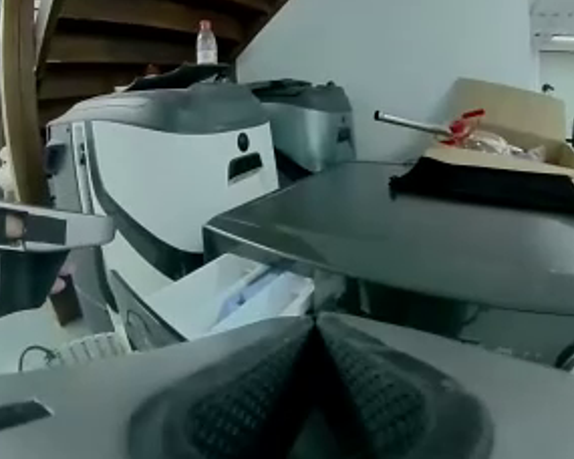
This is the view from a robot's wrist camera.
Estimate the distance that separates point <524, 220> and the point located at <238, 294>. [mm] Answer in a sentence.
The 3D distance between point <524, 220> and the point located at <238, 294> comes to 401 mm.
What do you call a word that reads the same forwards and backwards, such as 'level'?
A palindrome
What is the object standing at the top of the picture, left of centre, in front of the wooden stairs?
A plastic bottle
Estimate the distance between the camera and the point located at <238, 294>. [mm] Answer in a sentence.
The point located at <238, 294> has a depth from the camera of 379 mm.
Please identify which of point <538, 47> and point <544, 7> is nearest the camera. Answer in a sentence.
For point <538, 47> versus point <544, 7>, closer to the camera is point <544, 7>.
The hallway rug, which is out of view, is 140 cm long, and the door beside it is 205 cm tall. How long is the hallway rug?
The hallway rug is 140 cm long.
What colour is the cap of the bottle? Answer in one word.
Red
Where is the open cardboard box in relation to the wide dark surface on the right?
The open cardboard box is on top of the wide dark surface.
